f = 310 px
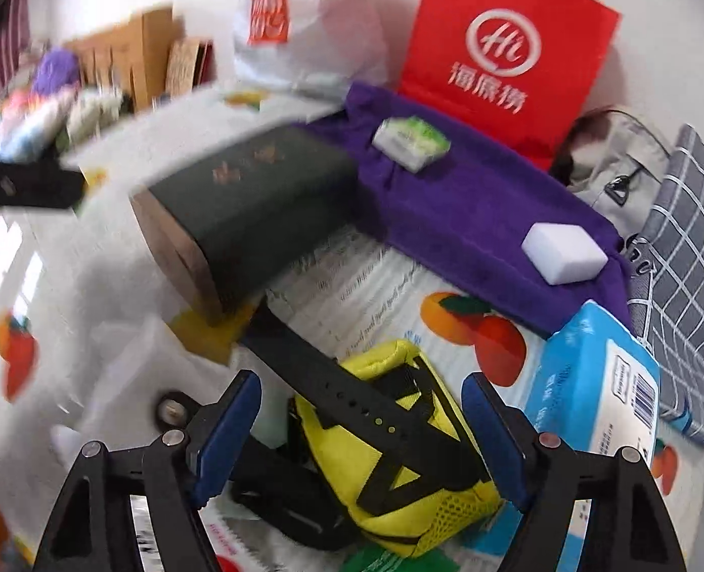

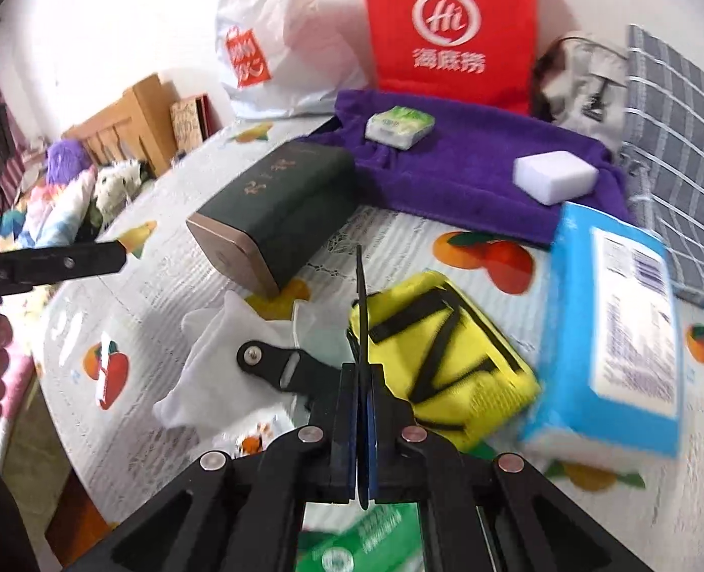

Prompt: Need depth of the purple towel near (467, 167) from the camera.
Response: 0.293 metres

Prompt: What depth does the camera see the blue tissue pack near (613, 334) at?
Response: 0.111 metres

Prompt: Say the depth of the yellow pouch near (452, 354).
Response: 0.157 metres

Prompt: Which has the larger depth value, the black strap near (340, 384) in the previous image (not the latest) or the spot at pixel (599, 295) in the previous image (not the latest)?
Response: the spot at pixel (599, 295) in the previous image (not the latest)

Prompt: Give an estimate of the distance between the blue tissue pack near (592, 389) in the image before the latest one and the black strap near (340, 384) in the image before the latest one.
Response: 0.127 metres

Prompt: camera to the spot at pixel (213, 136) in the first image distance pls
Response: 0.287 metres

